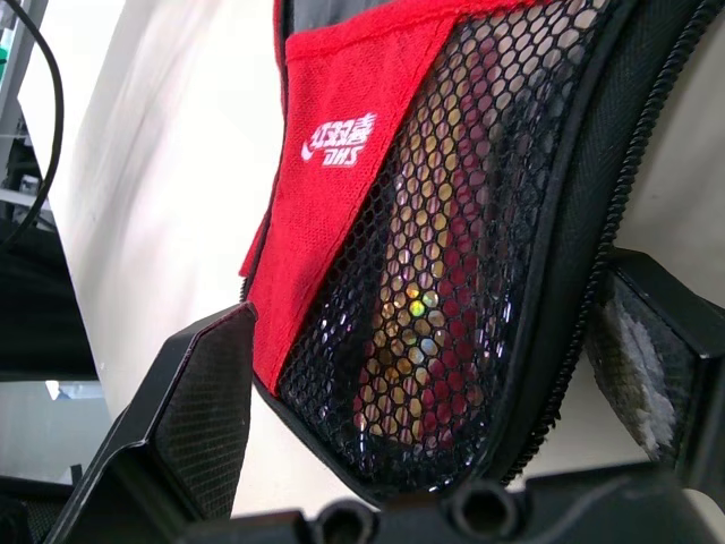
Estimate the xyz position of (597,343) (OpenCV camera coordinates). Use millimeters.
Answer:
(43, 13, 79)

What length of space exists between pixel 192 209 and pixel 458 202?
158mm

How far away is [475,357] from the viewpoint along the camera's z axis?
7.8cm

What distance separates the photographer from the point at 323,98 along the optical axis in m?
0.143

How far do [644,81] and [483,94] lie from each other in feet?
0.110

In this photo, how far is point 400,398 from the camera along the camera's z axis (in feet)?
0.309

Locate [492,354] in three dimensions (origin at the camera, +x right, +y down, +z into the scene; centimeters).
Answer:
(2.3, 1.4, 7.7)

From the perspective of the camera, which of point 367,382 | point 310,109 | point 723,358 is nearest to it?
point 723,358

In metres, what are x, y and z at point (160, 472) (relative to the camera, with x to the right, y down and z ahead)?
(-0.027, 0.027, 0.061)

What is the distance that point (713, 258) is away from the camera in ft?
0.269

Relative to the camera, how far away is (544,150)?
79mm

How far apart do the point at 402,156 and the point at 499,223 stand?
41 mm

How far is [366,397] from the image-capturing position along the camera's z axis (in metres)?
0.104

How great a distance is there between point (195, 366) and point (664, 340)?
0.071 meters

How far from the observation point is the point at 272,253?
14.5 cm

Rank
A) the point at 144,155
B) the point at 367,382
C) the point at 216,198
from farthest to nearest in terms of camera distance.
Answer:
the point at 144,155
the point at 216,198
the point at 367,382

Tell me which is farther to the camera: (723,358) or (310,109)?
(310,109)

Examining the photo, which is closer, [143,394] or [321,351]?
[143,394]

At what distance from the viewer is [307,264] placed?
129 mm

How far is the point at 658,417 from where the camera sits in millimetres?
67

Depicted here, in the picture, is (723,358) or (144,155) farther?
(144,155)

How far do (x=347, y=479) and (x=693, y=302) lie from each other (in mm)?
73

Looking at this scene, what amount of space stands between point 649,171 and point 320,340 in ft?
0.271
